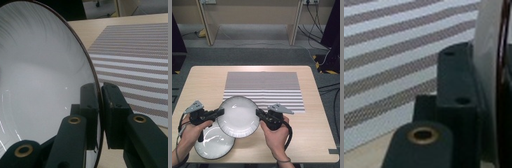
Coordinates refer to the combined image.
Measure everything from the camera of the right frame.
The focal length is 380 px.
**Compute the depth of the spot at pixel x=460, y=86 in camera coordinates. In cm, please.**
8.6 centimeters.

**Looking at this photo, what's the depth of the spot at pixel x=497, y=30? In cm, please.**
8.6 centimeters.

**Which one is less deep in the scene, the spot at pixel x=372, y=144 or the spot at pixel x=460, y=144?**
The spot at pixel x=460, y=144.

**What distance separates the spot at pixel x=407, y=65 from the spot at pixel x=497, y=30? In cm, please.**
22.6 centimeters.

